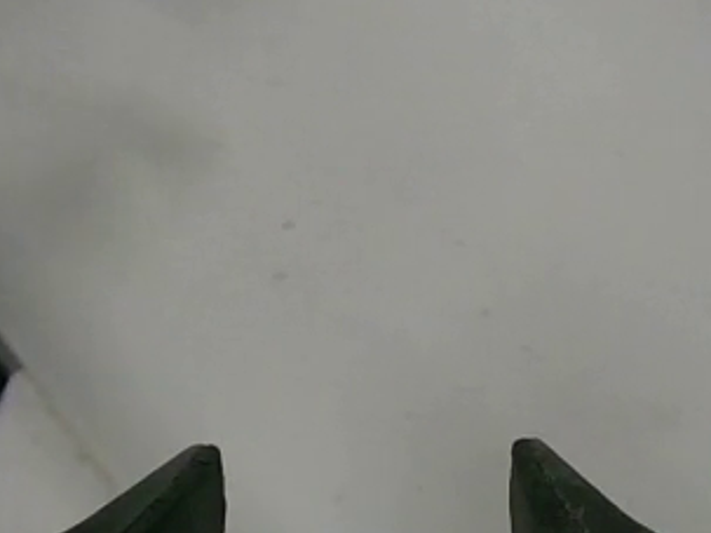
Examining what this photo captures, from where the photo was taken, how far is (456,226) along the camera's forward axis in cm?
42.8

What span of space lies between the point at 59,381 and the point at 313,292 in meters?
0.226

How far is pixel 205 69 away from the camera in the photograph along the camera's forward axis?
0.542 meters

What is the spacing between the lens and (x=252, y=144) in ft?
1.686

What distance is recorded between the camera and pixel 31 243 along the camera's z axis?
64.1cm

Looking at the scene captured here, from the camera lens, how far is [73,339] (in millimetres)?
605

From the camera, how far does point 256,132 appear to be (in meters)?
0.513

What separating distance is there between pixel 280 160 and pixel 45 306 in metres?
0.224

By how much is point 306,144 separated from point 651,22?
0.614 ft

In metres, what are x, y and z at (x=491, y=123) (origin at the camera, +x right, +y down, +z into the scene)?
(0.061, -0.064, 0.421)

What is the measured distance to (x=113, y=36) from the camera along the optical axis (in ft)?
1.959

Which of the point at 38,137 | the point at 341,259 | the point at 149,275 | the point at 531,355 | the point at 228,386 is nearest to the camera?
the point at 531,355

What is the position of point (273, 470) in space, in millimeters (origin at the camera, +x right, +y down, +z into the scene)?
(-44, 109, 490)

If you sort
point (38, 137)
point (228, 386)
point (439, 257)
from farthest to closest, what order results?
1. point (38, 137)
2. point (228, 386)
3. point (439, 257)

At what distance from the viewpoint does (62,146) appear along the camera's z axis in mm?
625

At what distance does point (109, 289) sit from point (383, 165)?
0.220m

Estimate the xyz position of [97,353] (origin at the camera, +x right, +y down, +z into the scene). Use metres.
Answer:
(-0.162, 0.055, 0.589)

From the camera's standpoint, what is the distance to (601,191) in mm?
384

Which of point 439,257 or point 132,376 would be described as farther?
point 132,376

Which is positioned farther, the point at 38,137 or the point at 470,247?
the point at 38,137

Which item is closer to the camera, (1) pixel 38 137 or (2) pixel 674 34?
(2) pixel 674 34

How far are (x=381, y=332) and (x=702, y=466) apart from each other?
165 mm

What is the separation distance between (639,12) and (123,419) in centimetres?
37.6
